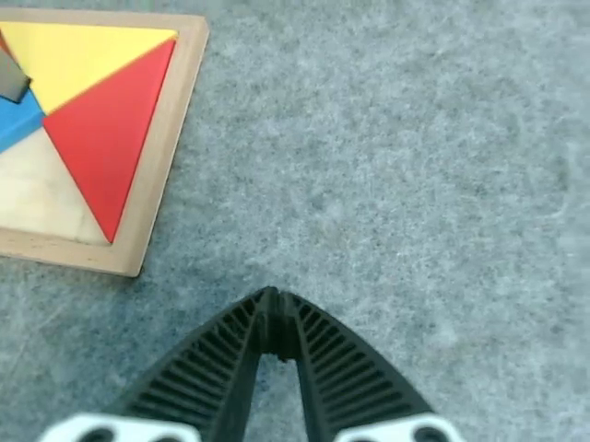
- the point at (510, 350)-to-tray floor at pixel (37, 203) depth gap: 3.7 cm
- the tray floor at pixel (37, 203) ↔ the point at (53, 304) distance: 4.5 cm
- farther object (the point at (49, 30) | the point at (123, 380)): The point at (49, 30)
